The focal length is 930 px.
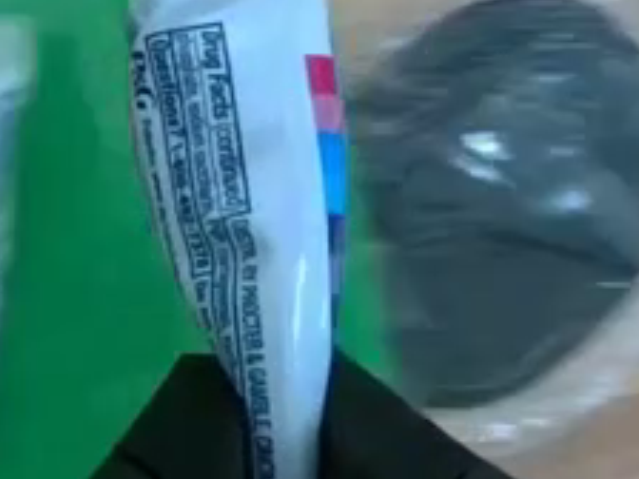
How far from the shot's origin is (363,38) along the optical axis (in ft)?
0.66

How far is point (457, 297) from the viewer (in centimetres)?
20.6

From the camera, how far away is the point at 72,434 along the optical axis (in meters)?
0.18

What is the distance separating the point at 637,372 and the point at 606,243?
0.113 feet

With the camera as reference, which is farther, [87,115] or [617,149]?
[617,149]

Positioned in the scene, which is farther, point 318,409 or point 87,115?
point 87,115

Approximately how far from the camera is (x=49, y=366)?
0.18 meters

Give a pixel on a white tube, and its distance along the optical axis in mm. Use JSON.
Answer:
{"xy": [238, 203], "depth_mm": 89}

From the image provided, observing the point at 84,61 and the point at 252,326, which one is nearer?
the point at 252,326

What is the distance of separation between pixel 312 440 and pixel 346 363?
0.047ft

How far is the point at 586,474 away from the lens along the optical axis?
9.01 inches

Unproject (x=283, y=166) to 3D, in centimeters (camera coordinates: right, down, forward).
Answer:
(-0.4, -0.7, 9.0)

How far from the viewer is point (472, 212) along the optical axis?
0.675 ft

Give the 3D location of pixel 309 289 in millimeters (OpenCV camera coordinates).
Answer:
(-1, 5, 90)

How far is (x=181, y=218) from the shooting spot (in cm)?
9.0

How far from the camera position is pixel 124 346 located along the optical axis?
18.4cm

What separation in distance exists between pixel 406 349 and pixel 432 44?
6.6cm
